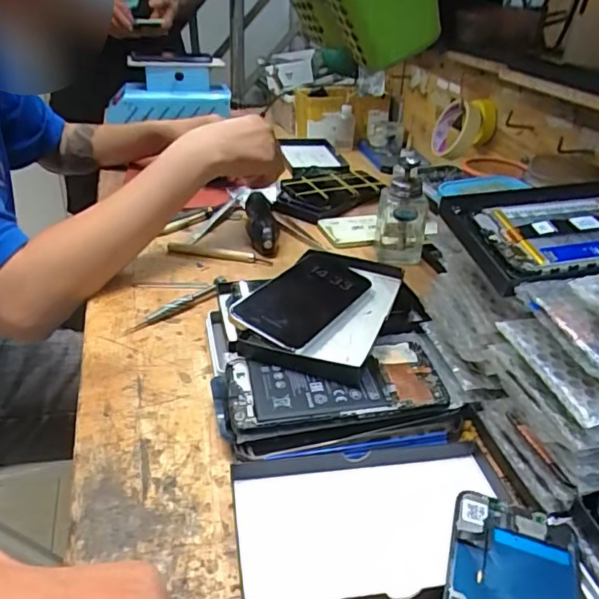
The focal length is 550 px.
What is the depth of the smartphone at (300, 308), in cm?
49.0
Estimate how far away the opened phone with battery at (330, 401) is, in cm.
42.2
